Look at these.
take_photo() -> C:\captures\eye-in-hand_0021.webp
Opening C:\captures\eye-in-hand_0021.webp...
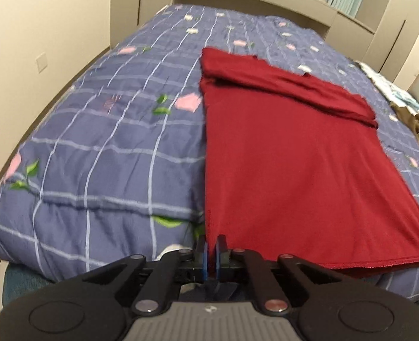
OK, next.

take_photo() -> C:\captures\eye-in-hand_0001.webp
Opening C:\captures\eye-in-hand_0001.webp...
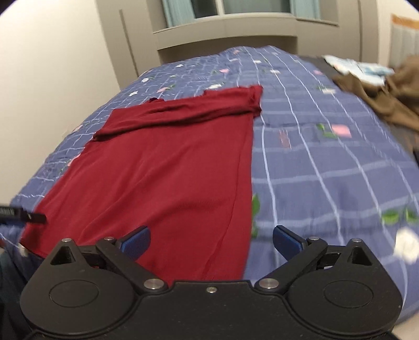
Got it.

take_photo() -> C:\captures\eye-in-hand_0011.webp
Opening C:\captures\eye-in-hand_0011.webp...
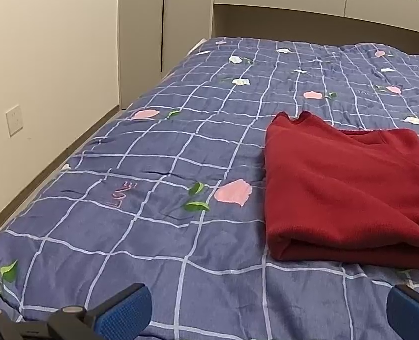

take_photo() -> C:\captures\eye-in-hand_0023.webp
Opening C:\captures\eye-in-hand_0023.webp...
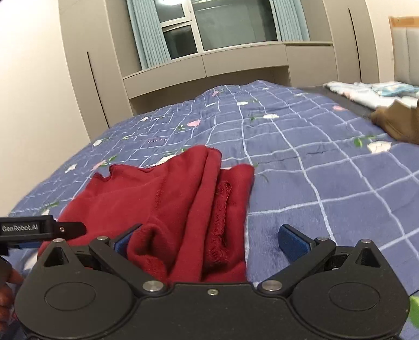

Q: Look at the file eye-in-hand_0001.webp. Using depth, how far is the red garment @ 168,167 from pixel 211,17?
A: ~237.8 centimeters
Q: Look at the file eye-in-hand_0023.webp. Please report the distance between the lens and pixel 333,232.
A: That's 12.7 centimeters.
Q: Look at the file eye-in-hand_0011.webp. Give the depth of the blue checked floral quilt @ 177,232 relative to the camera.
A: Approximately 33.6 centimeters.
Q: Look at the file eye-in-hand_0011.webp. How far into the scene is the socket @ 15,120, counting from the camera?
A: Looks like 124.7 centimeters.
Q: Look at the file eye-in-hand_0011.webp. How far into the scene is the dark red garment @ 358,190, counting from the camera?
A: It's roughly 32.9 centimeters from the lens.
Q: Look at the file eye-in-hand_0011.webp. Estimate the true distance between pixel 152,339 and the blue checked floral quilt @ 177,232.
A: The distance is about 13.1 centimeters.
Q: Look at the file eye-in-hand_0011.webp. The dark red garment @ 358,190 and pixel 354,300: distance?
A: Approximately 11.8 centimeters.
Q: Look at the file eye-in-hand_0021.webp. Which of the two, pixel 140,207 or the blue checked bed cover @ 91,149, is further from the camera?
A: My answer is the blue checked bed cover @ 91,149.
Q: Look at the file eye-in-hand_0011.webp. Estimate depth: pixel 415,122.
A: Depth: 63.8 centimeters.
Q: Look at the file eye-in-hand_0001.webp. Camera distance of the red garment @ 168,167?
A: Its depth is about 26.8 centimeters.
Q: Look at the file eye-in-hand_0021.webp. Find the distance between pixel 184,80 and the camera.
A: I'd estimate 38.0 centimeters.
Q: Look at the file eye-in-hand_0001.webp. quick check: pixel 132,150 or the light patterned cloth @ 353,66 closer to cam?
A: Pixel 132,150, I think.
